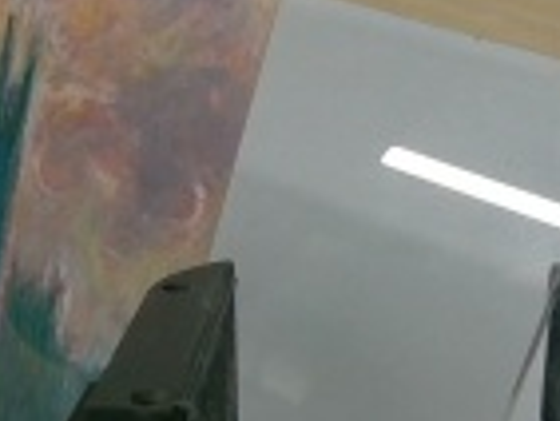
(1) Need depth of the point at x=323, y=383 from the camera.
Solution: approx. 13.5 centimeters
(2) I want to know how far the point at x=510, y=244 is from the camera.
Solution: approx. 12.1 centimeters
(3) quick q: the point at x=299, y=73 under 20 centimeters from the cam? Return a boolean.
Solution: true
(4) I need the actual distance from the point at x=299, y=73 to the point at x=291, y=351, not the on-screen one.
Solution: approx. 4.4 centimeters
